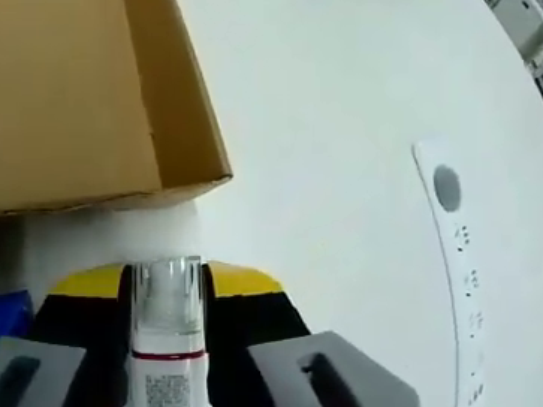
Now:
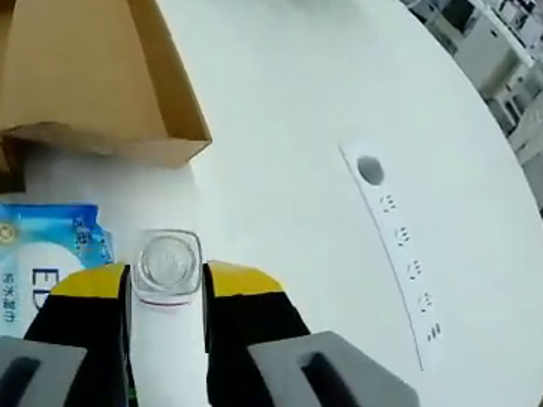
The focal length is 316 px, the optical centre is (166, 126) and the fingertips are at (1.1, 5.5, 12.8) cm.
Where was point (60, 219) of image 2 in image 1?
out of view
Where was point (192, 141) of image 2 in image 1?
[201, 183]
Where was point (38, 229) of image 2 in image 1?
out of view
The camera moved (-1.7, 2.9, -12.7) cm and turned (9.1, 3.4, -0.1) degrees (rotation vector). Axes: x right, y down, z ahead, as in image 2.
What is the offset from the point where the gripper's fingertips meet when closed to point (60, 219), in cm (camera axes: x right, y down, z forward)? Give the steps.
In image 1: out of view, so can't triangulate
Depth by eye ≈ 20.0 cm
Right of the camera ≈ -7.2 cm
Down from the camera ≈ 6.3 cm
From the fingertips = (right, down, depth) − fingertips = (-7.2, 6.3, 20.0) − (1.1, 5.5, 12.8) = (-8.3, 0.8, 7.2) cm
Would the fingertips close on that exact spot? no
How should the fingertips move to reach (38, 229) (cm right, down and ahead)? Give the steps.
In image 1: out of view, so can't triangulate
Depth by eye ≈ 19.1 cm
Right of the camera ≈ -8.5 cm
Down from the camera ≈ 6.9 cm
From the fingertips = (right, down, depth) − fingertips = (-8.5, 6.9, 19.1) − (1.1, 5.5, 12.8) = (-9.6, 1.4, 6.3) cm
Would the fingertips close on that exact spot? no
